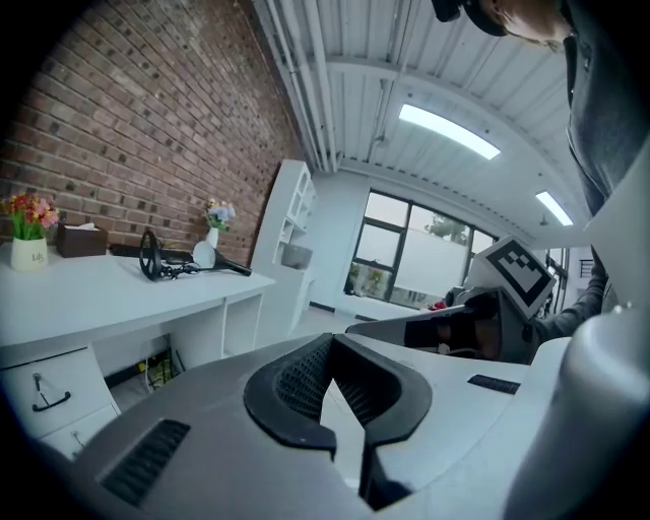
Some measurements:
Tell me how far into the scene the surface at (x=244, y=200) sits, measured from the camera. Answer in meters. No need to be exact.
around 1.2m
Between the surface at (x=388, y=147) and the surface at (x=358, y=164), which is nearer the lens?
the surface at (x=388, y=147)
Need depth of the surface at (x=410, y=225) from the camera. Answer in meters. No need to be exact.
around 2.9m
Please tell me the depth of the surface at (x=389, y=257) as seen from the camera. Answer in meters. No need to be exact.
around 2.9m
